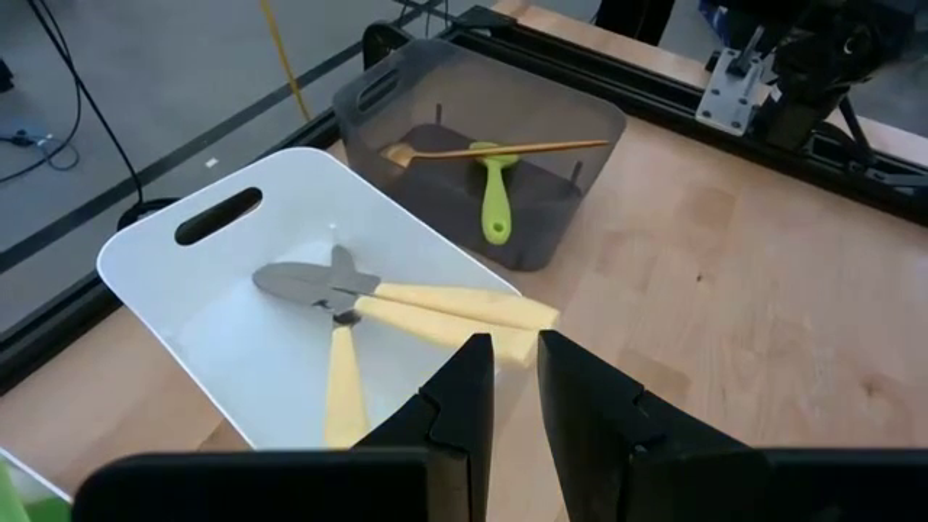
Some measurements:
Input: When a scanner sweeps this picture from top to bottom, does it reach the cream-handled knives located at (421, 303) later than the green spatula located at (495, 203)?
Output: yes
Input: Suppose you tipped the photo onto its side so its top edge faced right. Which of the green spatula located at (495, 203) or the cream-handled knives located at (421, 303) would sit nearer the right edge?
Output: the green spatula
